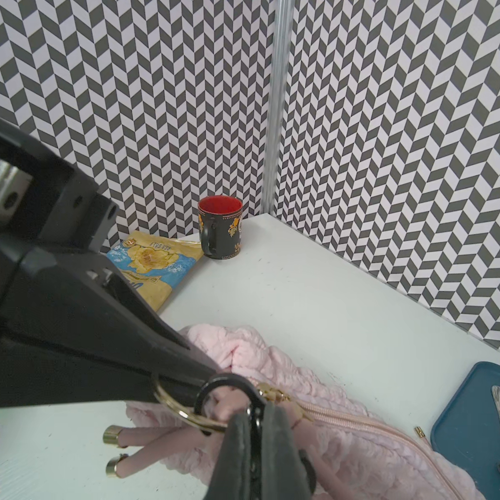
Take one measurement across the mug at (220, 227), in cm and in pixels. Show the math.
Real size ≈ 8.8 cm
Opposite edges: (199, 227), (240, 227)
Size in pixels = 240 − 199 = 41 px
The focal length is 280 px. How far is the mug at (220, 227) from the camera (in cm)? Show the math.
Depth = focal length × real size / size in pixels = 280 × 8.8 / 41 = 60.1 cm
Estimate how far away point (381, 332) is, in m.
0.50
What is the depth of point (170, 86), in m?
0.58
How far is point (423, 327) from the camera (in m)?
0.52
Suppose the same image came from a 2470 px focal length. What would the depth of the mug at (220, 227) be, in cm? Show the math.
Depth = focal length × real size / size in pixels = 2470 × 8.8 / 41 = 530.1 cm
